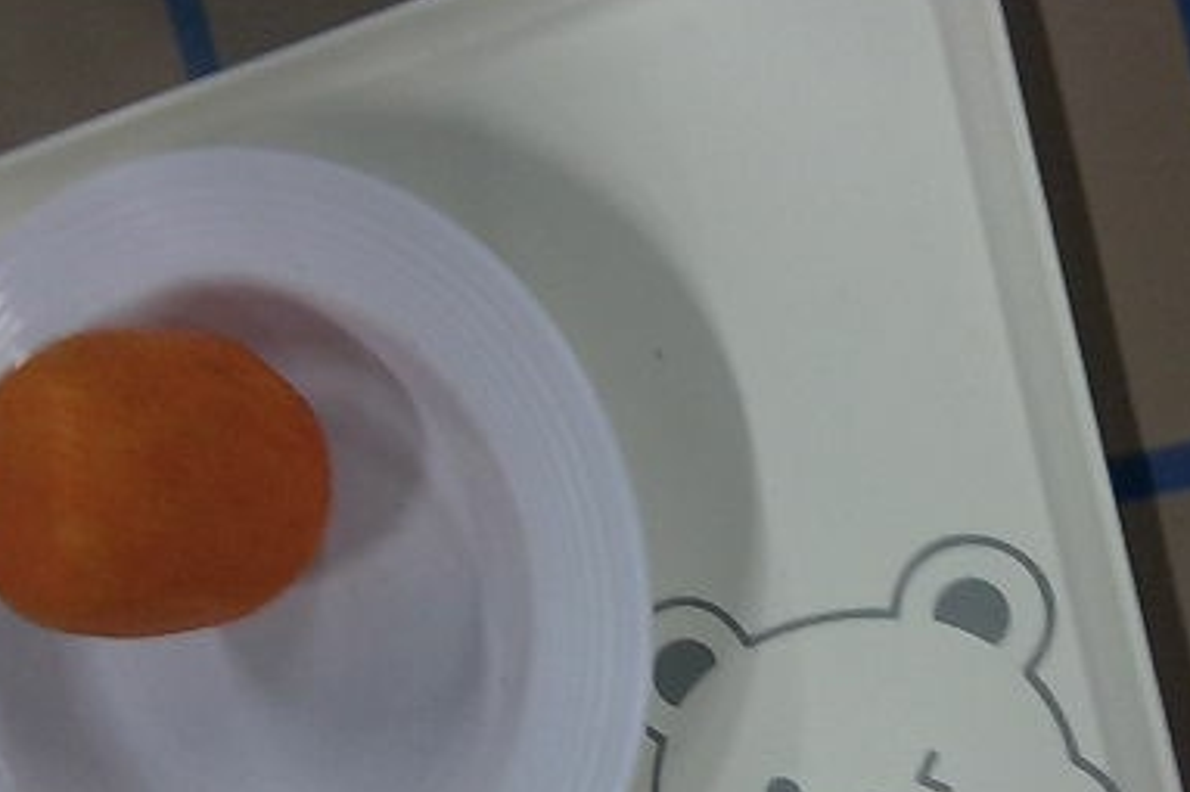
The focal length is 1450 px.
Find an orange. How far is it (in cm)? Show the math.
Location: (150, 476)
Opposite edges: (147, 330), (147, 635)
Size in pixels = 635 - 330 = 305 px
Actual size: about 7.0 cm
Depth = focal length * actual size / size in pixels = 1450 * 7.0 / 305 = 33.3 cm
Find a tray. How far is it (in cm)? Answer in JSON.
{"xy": [722, 119], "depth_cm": 33.1}
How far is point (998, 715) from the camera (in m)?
0.32
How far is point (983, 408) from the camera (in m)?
0.32
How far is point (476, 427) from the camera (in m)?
0.34
